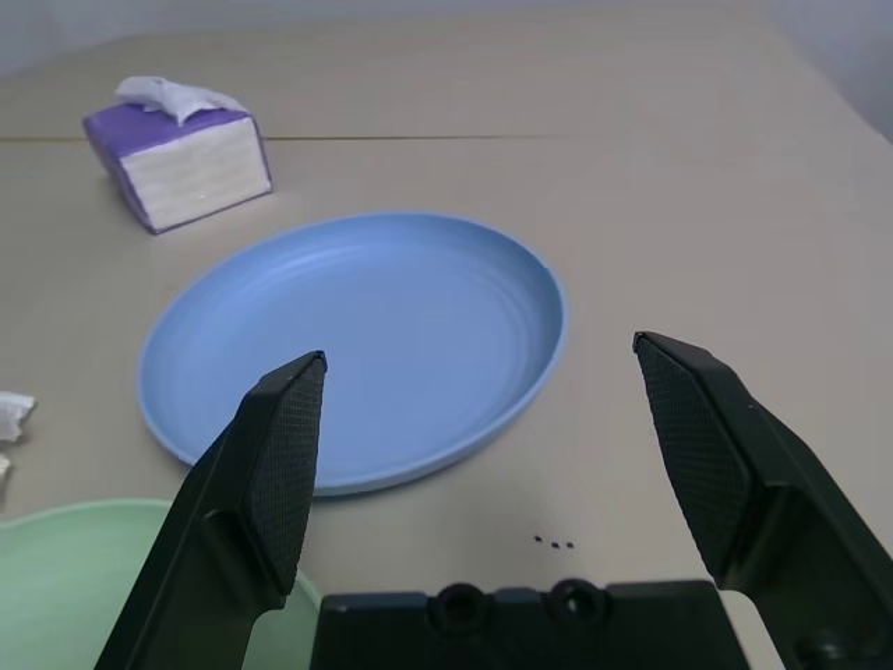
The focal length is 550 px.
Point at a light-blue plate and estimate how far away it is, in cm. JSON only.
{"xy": [355, 349], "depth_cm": 27.5}
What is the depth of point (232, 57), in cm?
76.4
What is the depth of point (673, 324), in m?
0.272
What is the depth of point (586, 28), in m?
0.714
